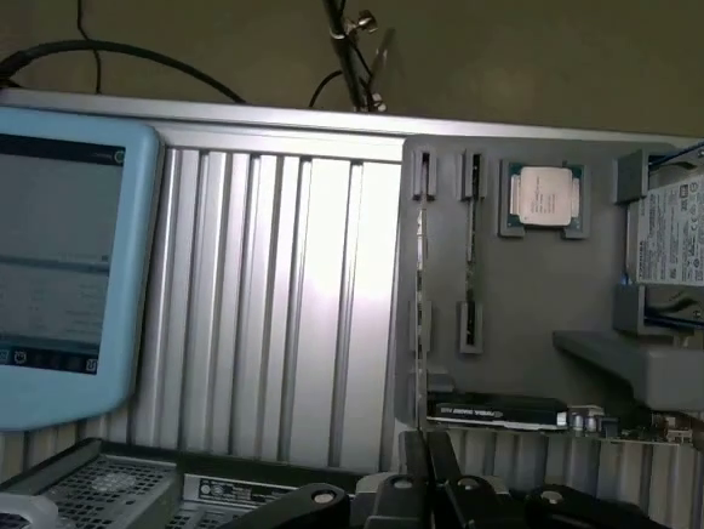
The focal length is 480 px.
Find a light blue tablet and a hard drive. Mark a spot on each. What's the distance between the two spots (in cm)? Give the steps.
Light blue tablet: at (62, 250), depth ~ 34.2 cm
Hard drive: at (703, 231), depth ~ 26.4 cm
Difference in the image plane ~ 41.2 cm
Depth difference = 34.2 - 26.4 = 7.8 cm
Total distance = sqrt(difference in the image plane**2 + depth difference**2) = sqrt(41.2**2 + 7.8**2) = 41.9 cm
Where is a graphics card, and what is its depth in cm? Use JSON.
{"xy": [497, 410], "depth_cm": 28.5}
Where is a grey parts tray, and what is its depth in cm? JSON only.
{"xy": [534, 300], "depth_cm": 35.7}
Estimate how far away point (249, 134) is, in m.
0.373
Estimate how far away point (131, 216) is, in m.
0.337
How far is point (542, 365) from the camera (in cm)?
35.6
